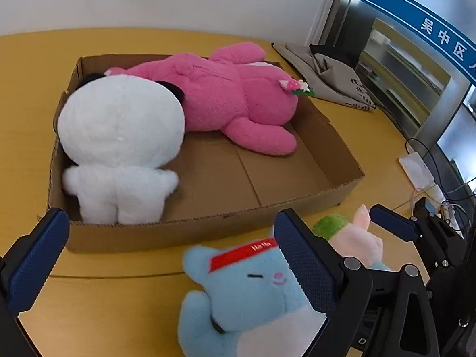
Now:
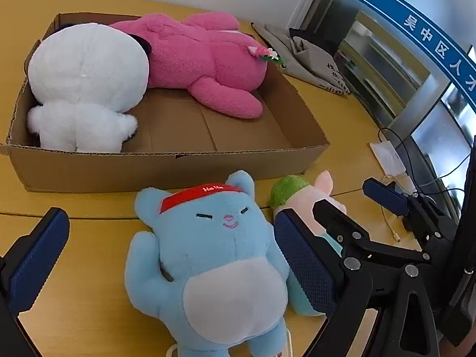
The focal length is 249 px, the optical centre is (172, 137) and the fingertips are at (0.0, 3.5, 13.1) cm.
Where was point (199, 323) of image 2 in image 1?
out of view
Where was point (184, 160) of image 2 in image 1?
[231, 218]
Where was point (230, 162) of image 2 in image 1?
[274, 212]
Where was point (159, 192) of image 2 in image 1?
[207, 250]
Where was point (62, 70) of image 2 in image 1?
[97, 134]
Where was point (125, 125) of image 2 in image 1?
[167, 182]
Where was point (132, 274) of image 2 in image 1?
[186, 331]
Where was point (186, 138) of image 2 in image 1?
[228, 187]
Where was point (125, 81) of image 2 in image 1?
[164, 141]
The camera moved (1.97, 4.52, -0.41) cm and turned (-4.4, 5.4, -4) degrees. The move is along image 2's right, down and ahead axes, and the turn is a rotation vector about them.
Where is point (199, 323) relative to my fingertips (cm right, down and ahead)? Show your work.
Same point in image 1: out of view, so can't triangulate
Depth by eye ≈ 15.9 cm
Right of the camera ≈ 2.2 cm
Down from the camera ≈ 15.1 cm
Offset = (right, down, depth) - fingertips = (2.2, 15.1, 15.9) - (0.0, 3.5, 13.1) = (2.2, 11.6, 2.8) cm
Is that point where the fingertips would close? no
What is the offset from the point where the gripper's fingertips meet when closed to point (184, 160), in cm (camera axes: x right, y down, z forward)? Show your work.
Same point in image 1: (231, 218)
Lens distortion: too large to triangulate
Depth by eye ≈ 26.0 cm
Right of the camera = (x - centre x) × depth / focal length = (184 - 172) × 26.0 / 249 = 1.3 cm
Down from the camera = (y - centre y) × depth / focal length = (160 - 137) × 26.0 / 249 = 2.4 cm
Offset = (right, down, depth) - fingertips = (1.3, 2.4, 26.0) - (0.0, 3.5, 13.1) = (1.3, -1.1, 12.9) cm
Is that point where the fingertips would close? no
